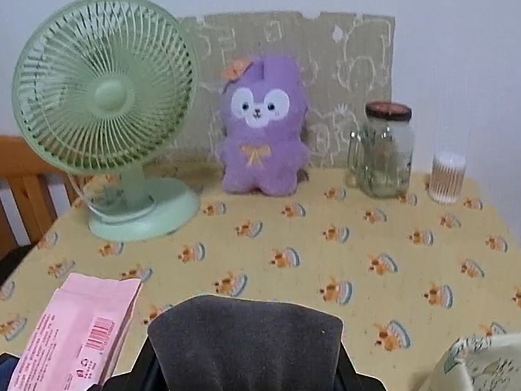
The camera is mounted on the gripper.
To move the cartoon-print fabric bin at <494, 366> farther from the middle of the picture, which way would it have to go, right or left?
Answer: Right
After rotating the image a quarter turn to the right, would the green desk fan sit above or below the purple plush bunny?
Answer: Above
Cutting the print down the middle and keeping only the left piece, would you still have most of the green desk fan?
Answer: Yes
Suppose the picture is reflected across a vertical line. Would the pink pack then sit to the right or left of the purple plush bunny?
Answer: Right
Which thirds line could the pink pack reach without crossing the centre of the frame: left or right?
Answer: Left
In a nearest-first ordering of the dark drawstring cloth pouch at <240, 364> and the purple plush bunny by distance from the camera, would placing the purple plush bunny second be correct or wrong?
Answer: Correct
